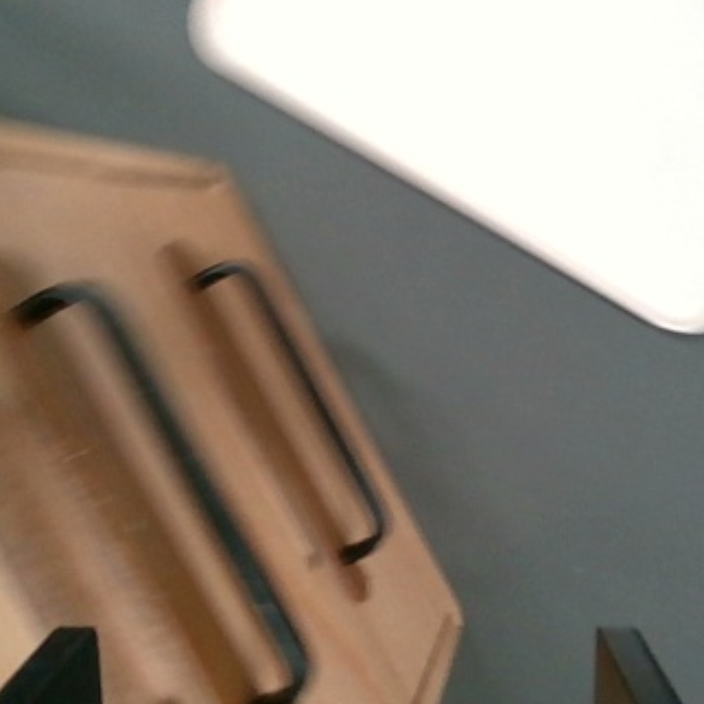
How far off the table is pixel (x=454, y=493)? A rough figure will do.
0 millimeters
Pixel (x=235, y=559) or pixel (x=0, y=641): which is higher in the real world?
pixel (x=0, y=641)
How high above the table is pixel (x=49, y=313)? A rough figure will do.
263 millimeters
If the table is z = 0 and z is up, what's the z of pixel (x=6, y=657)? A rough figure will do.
334 millimeters
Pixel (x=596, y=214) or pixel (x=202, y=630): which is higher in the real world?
pixel (x=202, y=630)
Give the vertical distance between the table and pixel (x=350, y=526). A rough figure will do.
113 millimeters
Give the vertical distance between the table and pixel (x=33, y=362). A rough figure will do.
280 millimeters
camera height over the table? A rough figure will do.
531 millimeters
